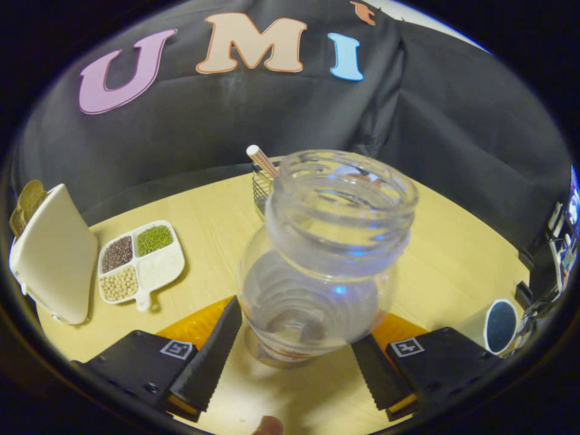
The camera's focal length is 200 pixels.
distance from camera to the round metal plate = no round metal plate in view
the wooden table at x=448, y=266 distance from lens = 24 centimetres
